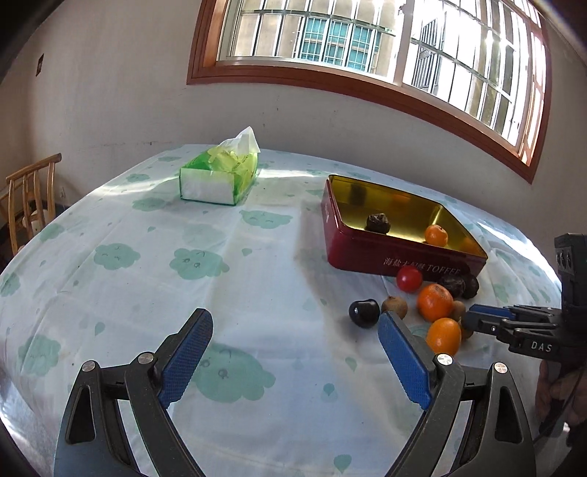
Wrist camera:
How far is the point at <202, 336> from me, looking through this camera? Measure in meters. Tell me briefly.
0.097 m.

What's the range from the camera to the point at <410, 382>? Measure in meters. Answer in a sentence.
It's 0.069 m away.

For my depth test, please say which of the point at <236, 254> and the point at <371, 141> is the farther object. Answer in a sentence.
The point at <371, 141> sits farther back.

